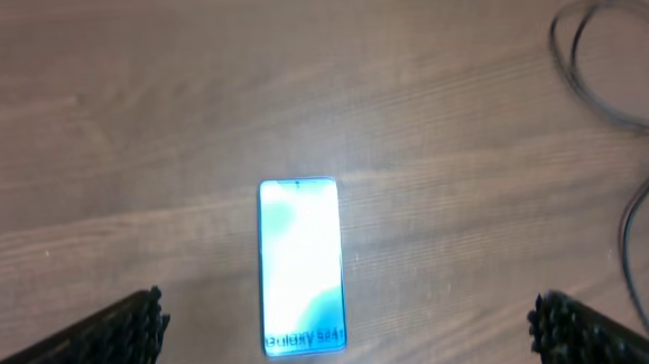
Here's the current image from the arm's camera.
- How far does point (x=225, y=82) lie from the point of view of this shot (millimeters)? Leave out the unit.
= 378
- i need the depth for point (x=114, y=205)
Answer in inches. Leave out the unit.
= 13.3
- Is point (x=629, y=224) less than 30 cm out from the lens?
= no
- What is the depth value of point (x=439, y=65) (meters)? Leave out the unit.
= 0.416
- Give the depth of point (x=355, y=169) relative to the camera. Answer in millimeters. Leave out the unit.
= 375
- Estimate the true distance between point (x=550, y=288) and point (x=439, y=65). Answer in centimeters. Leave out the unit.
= 27.3
